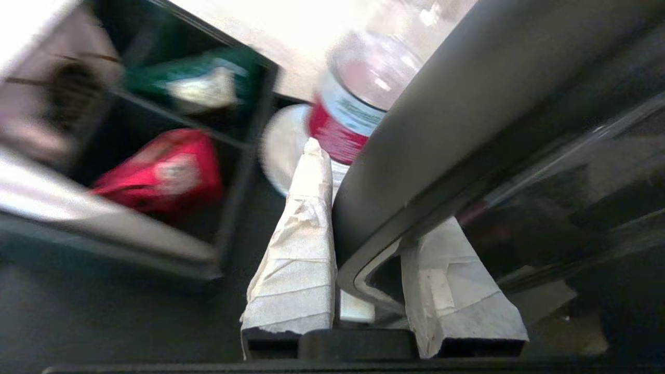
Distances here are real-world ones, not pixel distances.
**dist pixel (235, 280) to pixel (16, 275)? Roughly is fine.**
Best guess: 12 centimetres.

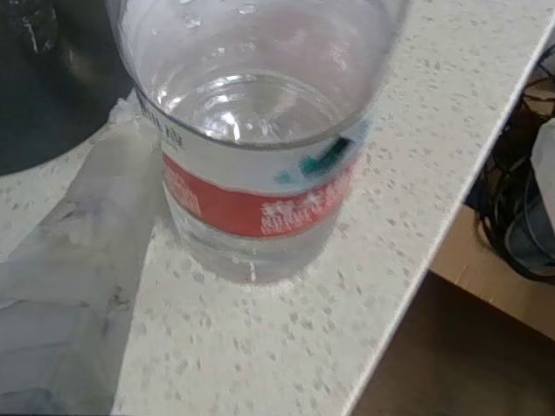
**dist pixel (340, 174) to pixel (434, 124)? Roughly is fine.**
Best guess: 13 centimetres.

